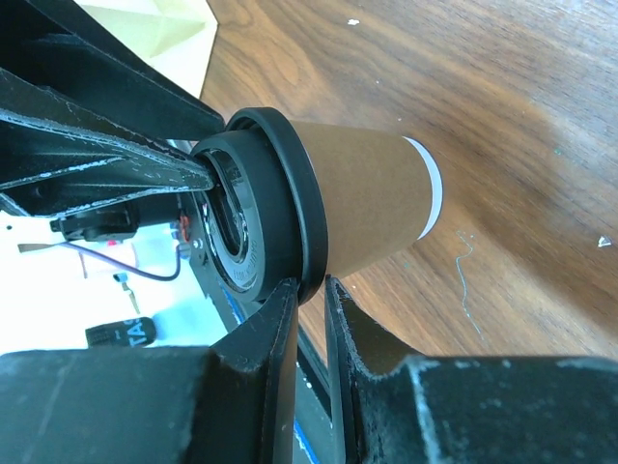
Operator: Tell me the distance from the viewpoint to pixel [301, 444]. Use inches. Answer in JSON.
Robot: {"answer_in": 14.4}
Operator: Order pixel [263, 299] and pixel [177, 216] by distance to the camera: which is closest? Answer in JSON.
Robot: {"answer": "pixel [263, 299]"}
Operator: the depth at pixel [344, 130]? Use inches. Answer in JSON.
Robot: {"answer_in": 6.7}
Operator: Is pixel [403, 245] less than 10 inches out from the lens? Answer in JSON.
Robot: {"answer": true}
